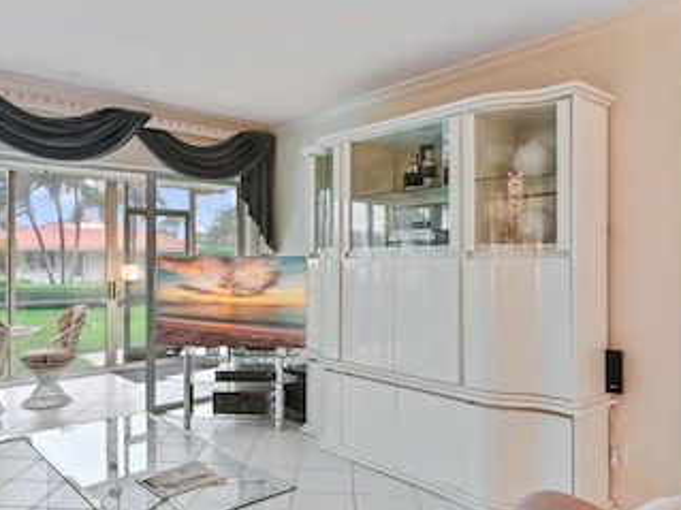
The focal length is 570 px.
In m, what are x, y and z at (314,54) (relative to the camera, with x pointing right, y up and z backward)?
(-0.17, 1.13, -3.32)

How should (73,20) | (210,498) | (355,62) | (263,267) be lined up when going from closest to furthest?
(210,498)
(73,20)
(355,62)
(263,267)

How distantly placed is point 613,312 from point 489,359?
2.17 ft

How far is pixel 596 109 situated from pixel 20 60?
10.3 ft

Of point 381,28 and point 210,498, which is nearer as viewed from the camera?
point 210,498

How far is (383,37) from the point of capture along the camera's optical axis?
3124 mm

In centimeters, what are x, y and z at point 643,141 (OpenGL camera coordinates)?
(143, 53, -299)

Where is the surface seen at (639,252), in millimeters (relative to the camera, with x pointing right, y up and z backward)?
(1418, -3, -2980)

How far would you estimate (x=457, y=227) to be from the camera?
123 inches

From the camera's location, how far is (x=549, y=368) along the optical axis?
290 cm

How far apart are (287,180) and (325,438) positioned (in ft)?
7.29

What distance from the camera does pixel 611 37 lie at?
309cm

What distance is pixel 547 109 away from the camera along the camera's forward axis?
2.98m

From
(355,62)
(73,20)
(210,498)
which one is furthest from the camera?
(355,62)

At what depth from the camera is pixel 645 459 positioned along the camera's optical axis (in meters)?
2.93

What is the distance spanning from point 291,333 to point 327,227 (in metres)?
0.80

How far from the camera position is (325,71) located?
11.9 feet

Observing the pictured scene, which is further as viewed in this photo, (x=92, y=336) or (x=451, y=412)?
(x=92, y=336)

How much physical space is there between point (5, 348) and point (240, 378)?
6.27 feet

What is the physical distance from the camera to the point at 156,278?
422cm

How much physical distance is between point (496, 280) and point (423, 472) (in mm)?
1138

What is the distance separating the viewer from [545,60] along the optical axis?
10.8ft

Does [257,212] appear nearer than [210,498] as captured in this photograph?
No
